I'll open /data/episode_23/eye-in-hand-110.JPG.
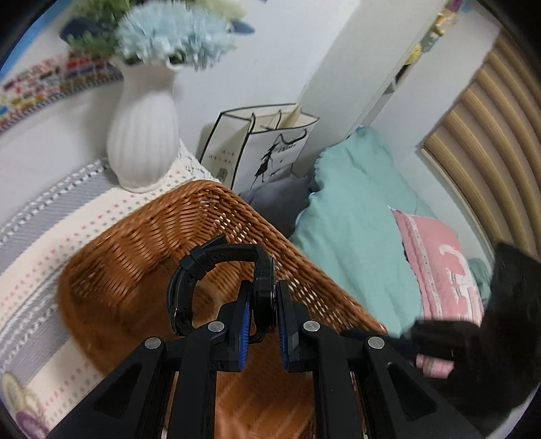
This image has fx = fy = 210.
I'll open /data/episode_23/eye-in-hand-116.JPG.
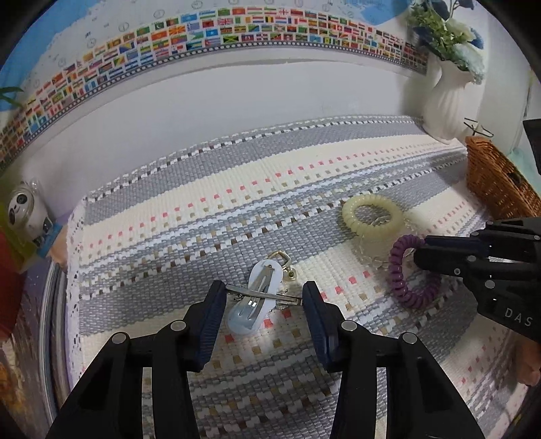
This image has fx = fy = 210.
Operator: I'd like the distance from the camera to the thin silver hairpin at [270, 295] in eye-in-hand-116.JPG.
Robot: 12.2 cm
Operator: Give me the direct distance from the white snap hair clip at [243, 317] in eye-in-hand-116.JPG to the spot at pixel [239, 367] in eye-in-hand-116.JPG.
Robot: 3.1 cm
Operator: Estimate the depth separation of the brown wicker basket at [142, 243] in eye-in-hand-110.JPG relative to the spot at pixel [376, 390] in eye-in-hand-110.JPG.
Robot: 11.9 cm
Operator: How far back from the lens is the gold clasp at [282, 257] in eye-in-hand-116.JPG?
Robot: 14.8 cm
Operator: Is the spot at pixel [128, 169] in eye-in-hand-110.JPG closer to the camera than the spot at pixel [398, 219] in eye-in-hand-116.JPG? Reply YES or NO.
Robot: NO
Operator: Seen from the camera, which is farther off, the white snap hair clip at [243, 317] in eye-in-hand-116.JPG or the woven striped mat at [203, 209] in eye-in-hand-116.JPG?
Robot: the woven striped mat
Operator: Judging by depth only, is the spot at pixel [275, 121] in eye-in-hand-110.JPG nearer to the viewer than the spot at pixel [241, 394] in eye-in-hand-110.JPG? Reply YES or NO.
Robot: NO
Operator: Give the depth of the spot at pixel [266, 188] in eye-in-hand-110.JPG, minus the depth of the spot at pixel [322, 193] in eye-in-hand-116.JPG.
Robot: 25.6 cm
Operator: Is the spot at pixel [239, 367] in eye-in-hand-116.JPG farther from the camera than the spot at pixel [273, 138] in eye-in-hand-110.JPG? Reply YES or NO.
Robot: NO
